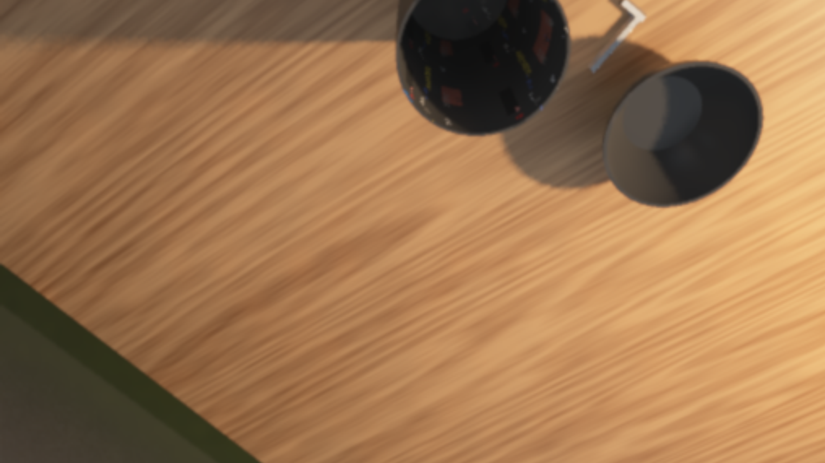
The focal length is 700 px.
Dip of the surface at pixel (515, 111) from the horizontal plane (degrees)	88°
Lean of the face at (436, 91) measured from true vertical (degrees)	3°
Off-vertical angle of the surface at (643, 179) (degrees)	30°
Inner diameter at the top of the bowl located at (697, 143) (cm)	9.4 cm
